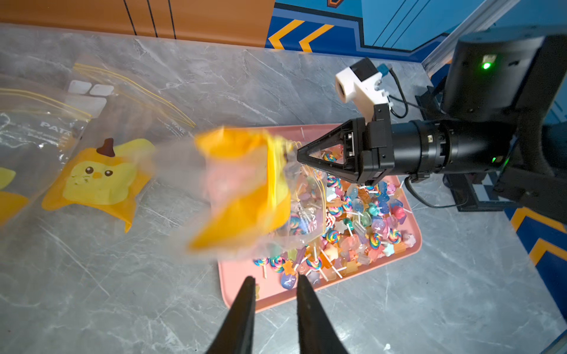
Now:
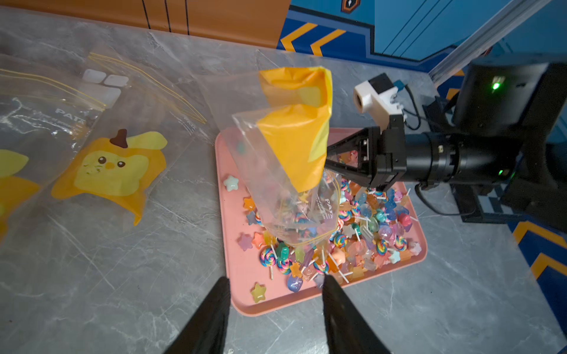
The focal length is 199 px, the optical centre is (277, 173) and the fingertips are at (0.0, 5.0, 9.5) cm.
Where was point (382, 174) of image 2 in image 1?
[369, 171]
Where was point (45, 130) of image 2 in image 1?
[32, 144]
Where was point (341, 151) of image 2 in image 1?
[325, 146]
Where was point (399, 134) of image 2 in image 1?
[385, 126]
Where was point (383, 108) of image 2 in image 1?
[367, 97]
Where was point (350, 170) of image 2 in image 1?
[335, 168]
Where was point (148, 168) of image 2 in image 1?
[137, 175]
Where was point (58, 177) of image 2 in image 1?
[47, 189]
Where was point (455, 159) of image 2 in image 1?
[445, 148]
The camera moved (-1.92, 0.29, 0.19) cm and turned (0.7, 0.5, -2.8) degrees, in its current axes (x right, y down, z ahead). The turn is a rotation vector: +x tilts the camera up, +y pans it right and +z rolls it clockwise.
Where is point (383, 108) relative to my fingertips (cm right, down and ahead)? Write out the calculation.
In image 1: (367, 97)
Lens distortion: small
Without the rotation = (367, 97) rotated by (-0.7, -0.5, 2.8) degrees = (368, 104)
Shift in x = 368 - 383 = -15 px
Pixels from centre = 368 - 277 = 91 px
Depth = (focal length * move right - pixels from centre * move ahead) / shift = (199 * (-1.92) - 91 * 0.19) / (-15) = (-382.08 - 17.29) / (-15) = -399.37 / (-15) = 26.6 cm
Right of the camera ≈ 14.2 cm
Down from the camera ≈ -8.2 cm
From the fingertips = (right, down, depth) - fingertips = (14.2, -8.2, 26.6) - (0.0, 5.0, 9.5) = (14.2, -13.2, 17.1) cm
Is that point where the fingertips would close? no
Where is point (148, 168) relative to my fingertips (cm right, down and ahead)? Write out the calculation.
In image 1: (137, 175)
Lens distortion: small
Without the rotation = (137, 175) rotated by (-0.7, -0.5, 2.8) degrees = (134, 171)
Shift in x = 134 - 148 = -14 px
Pixels from centre = 134 - 277 = -143 px
Depth = (focal length * move right - pixels from centre * move ahead) / shift = (199 * (-1.92) - (-143) * 0.19) / (-14) = (-382.08 - (-27.17)) / (-14) = -354.91 / (-14) = 25.4 cm
Right of the camera = (x - centre x) * depth / focal length = (148 - 277) * 25.4 / 199 = -16.5 cm
Down from the camera = (y - centre y) * depth / focal length = (168 - 173) * 25.4 / 199 = -0.6 cm
From the fingertips = (right, down, depth) - fingertips = (-16.5, -0.6, 25.4) - (0.0, 5.0, 9.5) = (-16.5, -5.6, 15.9) cm
Is that point where the fingertips would close? no
